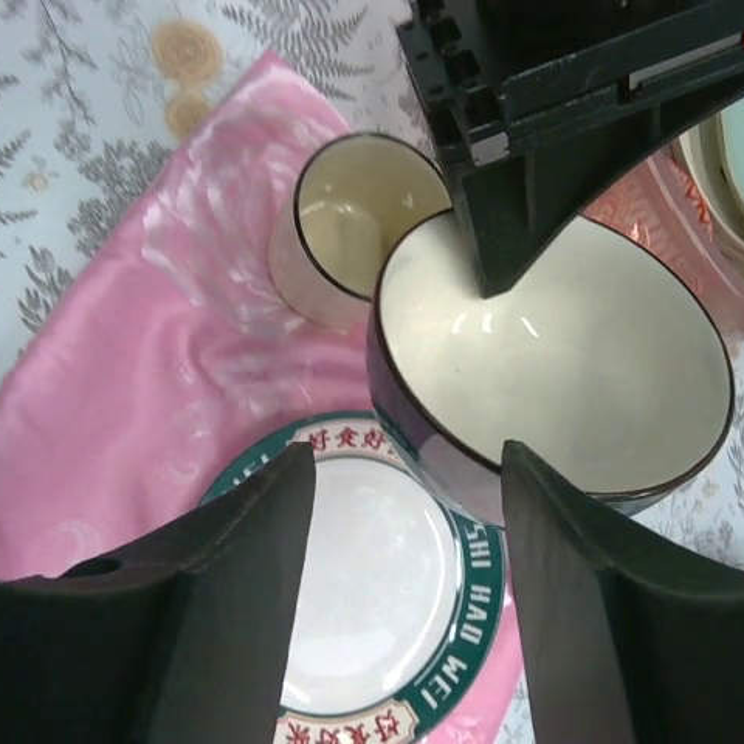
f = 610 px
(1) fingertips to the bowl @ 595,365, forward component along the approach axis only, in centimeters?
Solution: 6.9 centimeters
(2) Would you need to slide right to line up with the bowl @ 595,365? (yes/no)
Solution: yes
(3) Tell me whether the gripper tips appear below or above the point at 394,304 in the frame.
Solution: below
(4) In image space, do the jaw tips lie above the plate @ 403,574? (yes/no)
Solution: yes
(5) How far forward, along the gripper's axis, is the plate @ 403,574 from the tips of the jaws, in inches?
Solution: 2.7 inches
